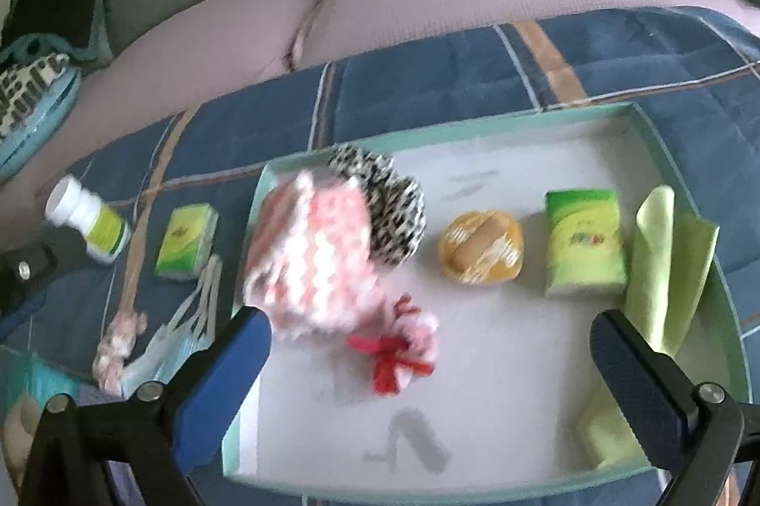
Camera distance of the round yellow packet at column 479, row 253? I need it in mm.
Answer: 222 mm.
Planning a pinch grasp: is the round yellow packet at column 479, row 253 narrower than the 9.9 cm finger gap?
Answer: Yep.
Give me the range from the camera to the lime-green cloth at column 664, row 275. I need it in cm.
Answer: 17.9 cm.
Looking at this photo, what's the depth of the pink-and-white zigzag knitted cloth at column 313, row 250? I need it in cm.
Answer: 21.2 cm.
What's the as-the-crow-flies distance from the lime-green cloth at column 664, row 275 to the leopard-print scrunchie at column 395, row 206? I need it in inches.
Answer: 6.3 in.
